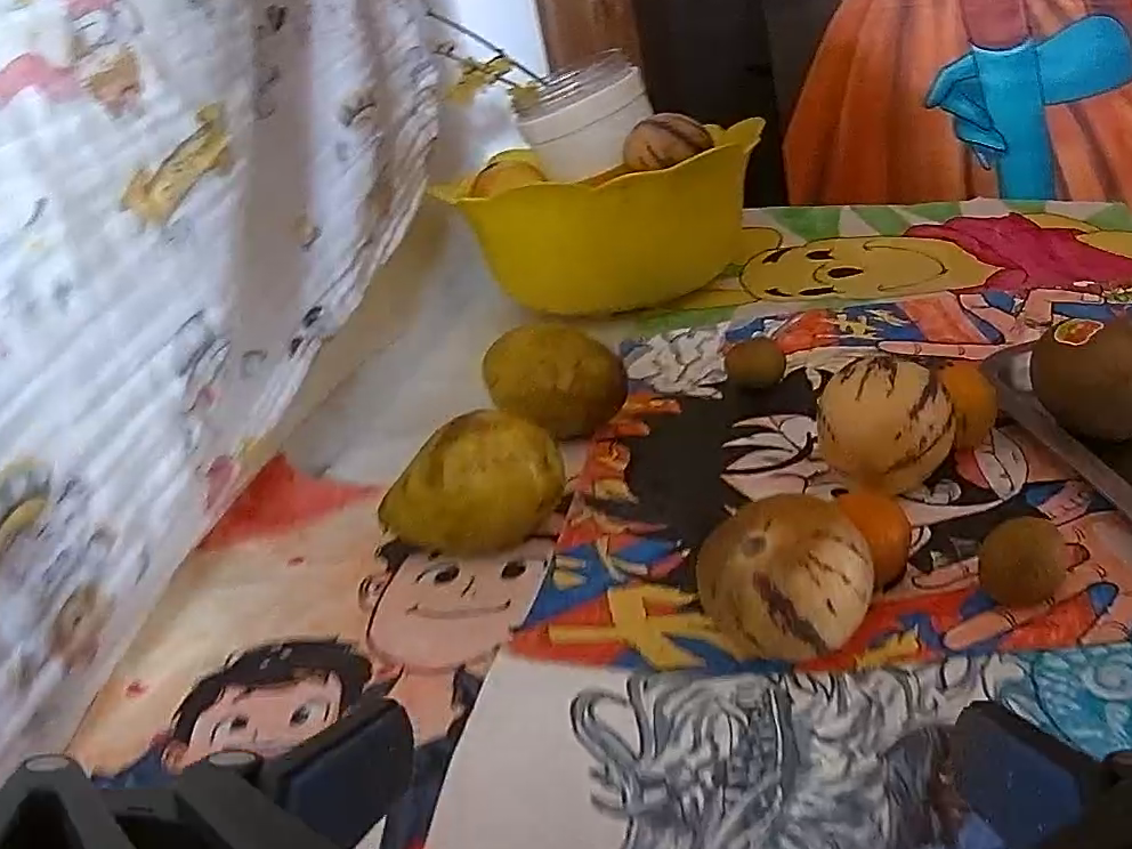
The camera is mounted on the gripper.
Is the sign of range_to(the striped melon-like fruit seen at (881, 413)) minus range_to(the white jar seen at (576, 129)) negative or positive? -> negative
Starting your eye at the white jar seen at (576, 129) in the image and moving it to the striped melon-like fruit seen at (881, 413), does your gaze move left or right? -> right
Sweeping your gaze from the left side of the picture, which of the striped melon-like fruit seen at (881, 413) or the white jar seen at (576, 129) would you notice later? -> the striped melon-like fruit
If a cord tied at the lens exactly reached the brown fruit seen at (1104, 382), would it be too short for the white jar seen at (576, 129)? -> yes
